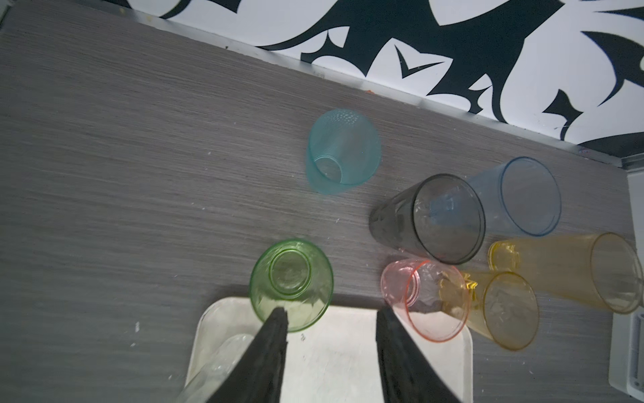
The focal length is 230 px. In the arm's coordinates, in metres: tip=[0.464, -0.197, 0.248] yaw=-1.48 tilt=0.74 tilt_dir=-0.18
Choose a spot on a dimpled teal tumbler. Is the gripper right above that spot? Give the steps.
Dimpled teal tumbler: pixel (336, 170)
Spot straight below the gripper: (289, 273)
Gap right in the picture ≈ 0.065 m
Gap up in the picture ≈ 0.142 m
Picture right, in the arm's axes = (cos(yaw), sin(yaw)) = (cos(-1.48), sin(-1.48)) = (0.091, -0.996)
Picture up, in the arm's axes = (-sin(yaw), cos(yaw)) = (0.996, 0.091)
Move = gap right × picture right + gap up × picture up = 0.065 × (0.091, -0.996) + 0.142 × (0.996, 0.091) = (0.147, -0.052) m
Target = tip + move = (0.464, -0.197) + (0.147, -0.052) = (0.611, -0.249) m
Length of the move = √(0.147² + (-0.052)²) = 0.156 m
Lined up (within 0.02 m)? 0.156 ≥ 0.02, so no
